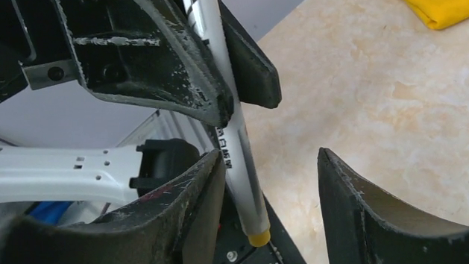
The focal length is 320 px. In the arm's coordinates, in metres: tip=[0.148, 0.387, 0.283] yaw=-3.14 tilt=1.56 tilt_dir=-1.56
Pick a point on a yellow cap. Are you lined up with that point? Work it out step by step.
Yellow cap: pixel (259, 240)
Where the gripper would land, going straight down: (271, 154)
Offset right in the picture ~ -0.006 m
Offset up in the picture ~ -0.037 m
Picture right, in the arm's axes = (cos(yaw), sin(yaw)) = (cos(-3.14), sin(-3.14)) = (-1.000, -0.002)
Picture up, in the arm's axes = (-sin(yaw), cos(yaw)) = (0.002, -1.000)
Move = offset right * picture right + offset up * picture up = -0.006 * (-1.000, -0.002) + (-0.037) * (0.002, -1.000) = (0.006, 0.037) m
Goal = tip + move = (0.148, 0.387) + (0.006, 0.037) = (0.154, 0.424) m
Length of the move = sqrt(0.006**2 + 0.037**2) = 0.037 m
Lined up (within 0.02 m)? 0.037 >= 0.02, so no
